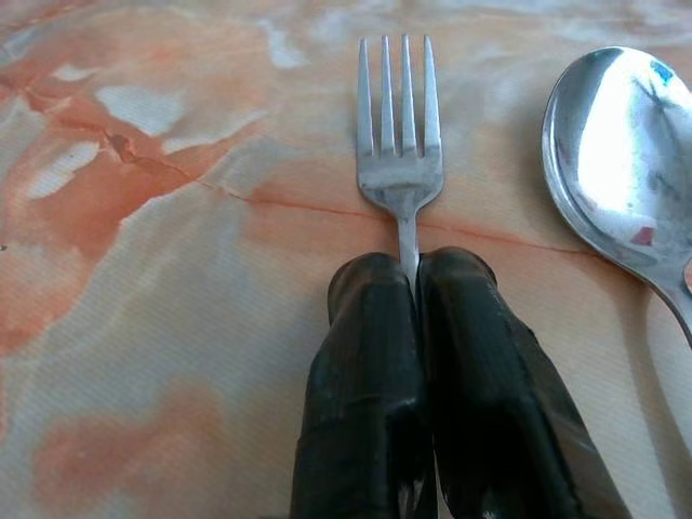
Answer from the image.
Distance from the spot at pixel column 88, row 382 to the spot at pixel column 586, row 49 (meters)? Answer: 0.183 m
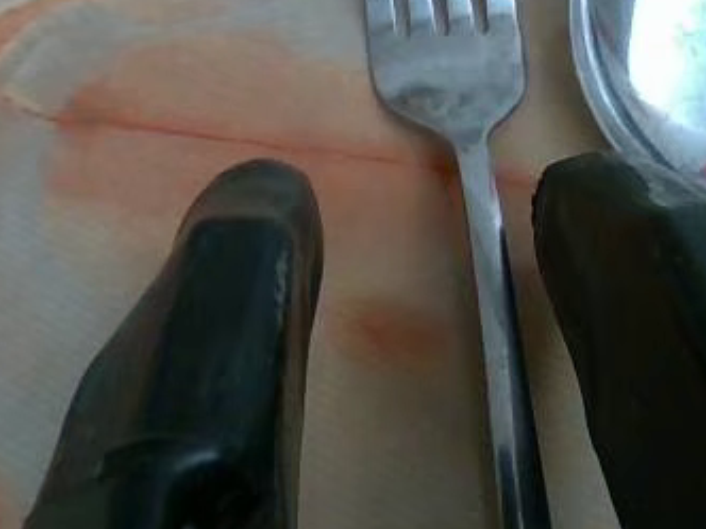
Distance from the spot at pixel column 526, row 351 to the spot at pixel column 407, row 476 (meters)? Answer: 0.022 m
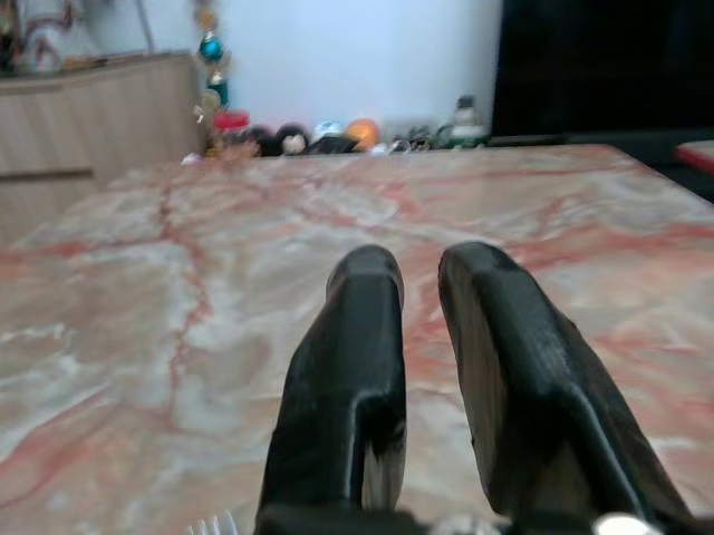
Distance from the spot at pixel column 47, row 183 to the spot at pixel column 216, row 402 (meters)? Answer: 0.837 m
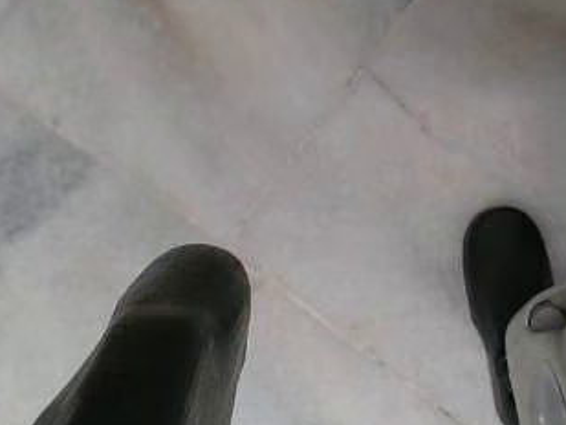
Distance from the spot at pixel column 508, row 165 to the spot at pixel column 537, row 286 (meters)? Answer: 0.105 m
